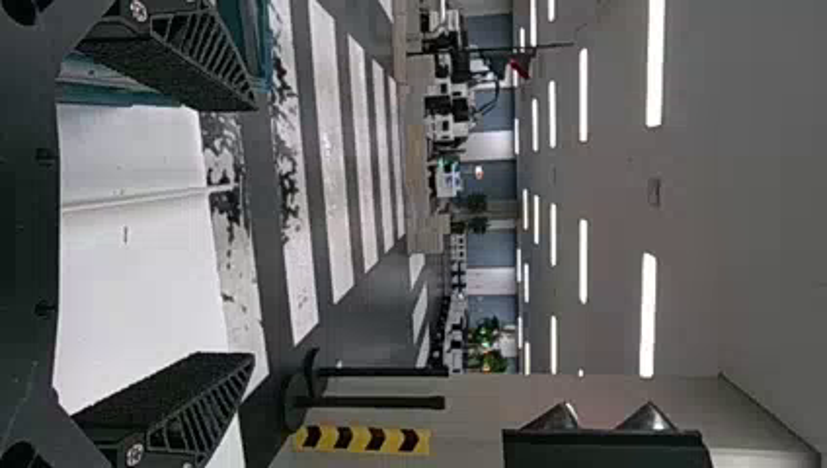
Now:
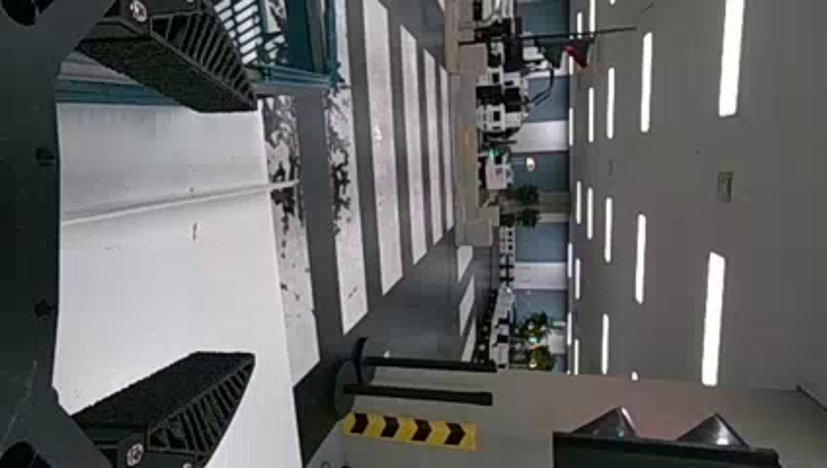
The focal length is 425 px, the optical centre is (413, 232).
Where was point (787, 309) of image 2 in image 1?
[709, 303]
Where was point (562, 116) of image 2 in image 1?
[508, 126]
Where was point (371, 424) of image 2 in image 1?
[324, 436]
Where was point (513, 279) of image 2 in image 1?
[465, 286]
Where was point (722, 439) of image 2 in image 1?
[656, 425]
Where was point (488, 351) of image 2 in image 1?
[442, 358]
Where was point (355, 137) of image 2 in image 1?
[303, 145]
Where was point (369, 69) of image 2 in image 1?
[316, 77]
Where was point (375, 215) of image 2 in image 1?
[325, 223]
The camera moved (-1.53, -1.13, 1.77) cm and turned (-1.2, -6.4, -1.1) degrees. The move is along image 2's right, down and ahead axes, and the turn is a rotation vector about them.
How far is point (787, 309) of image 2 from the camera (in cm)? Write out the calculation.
In image 1: (709, 303)
Lens distortion: small
Corrected for the turn = (709, 303) rotated by (1.2, 6.4, 1.1) degrees = (783, 307)
Disparity in x = 783 - 787 = -4 px, too small to triangulate
Depth by eye: about 267.6 cm
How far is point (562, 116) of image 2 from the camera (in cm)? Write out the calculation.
In image 1: (508, 126)
Lens distortion: small
Corrected for the turn = (508, 126) rotated by (1.2, 6.4, 1.1) degrees = (562, 115)
Disparity in y = 115 - 116 = -1 px, too small to triangulate
Depth by eye: about 1312.3 cm
